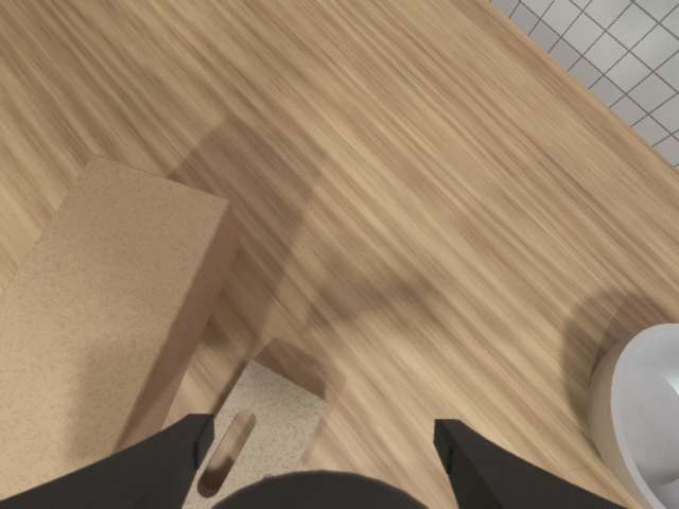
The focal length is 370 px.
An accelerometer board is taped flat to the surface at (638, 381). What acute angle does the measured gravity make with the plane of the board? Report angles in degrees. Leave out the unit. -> 90
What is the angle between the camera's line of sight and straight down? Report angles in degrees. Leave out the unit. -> 21
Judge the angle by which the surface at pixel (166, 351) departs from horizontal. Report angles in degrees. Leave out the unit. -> 89
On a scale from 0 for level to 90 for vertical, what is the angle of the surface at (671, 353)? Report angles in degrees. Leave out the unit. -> 61
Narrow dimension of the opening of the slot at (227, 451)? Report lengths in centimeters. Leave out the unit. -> 0.9
